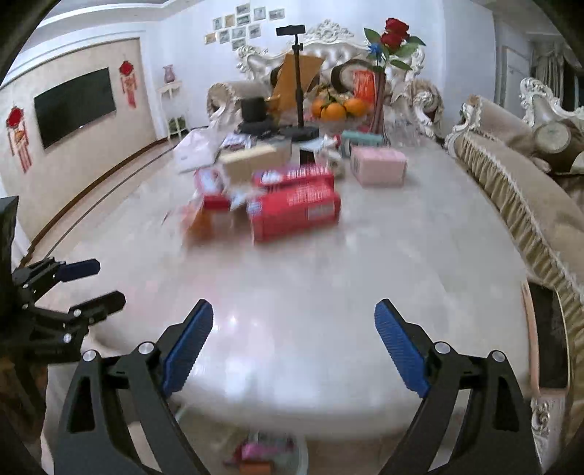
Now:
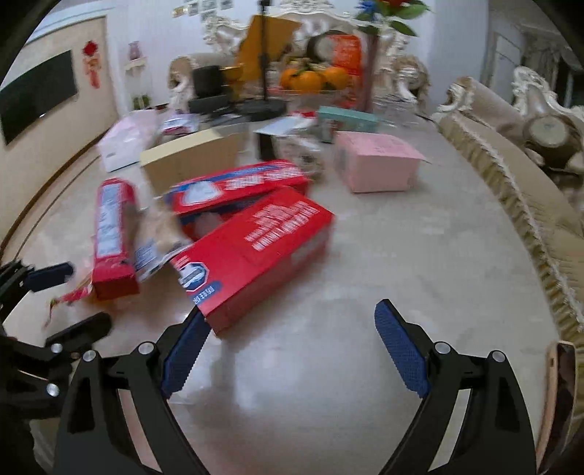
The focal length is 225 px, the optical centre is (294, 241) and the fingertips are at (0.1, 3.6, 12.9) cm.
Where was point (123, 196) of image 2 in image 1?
[215, 176]
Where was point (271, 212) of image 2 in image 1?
[306, 189]
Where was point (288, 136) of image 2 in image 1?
[321, 150]
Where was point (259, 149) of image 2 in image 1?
[300, 160]
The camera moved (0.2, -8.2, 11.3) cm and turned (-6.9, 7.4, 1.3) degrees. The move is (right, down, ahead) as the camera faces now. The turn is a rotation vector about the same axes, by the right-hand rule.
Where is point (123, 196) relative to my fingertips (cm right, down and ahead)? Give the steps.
Same point in image 1: (215, 176)
Lens distortion: too large to triangulate
Depth by eye ~ 14.2 cm
Right of the camera ~ -14.1 cm
Down from the camera ~ -3.7 cm
Offset = (right, down, depth) - fingertips = (-14.1, -3.7, 14.2) - (0.1, 3.6, 12.9) = (-14.2, -7.3, 1.3) cm
Between the fingers? no
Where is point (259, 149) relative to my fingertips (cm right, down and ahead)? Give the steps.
Same point in image 1: (300, 160)
Lens distortion: small
Without the rotation = (300, 160) rotated by (6.9, -7.4, -1.3) degrees = (268, 127)
Parallax in y = 127 - 149 = -22 px
Pixels from centre = 127 - 241 = -114 px
Depth = (focal length * move down - pixels from centre * move ahead) / parallax = (225 * (-8.2) - (-114) * 11.3) / (-22) = (-1845 - (-1288.2)) / (-22) = -556.8 / (-22) = 25.3 cm
Right of the camera ~ -4.3 cm
Down from the camera ~ -11.0 cm
Offset = (right, down, depth) - fingertips = (-4.3, -11.0, 25.3) - (0.1, 3.6, 12.9) = (-4.4, -14.6, 12.4) cm
Between the fingers? no
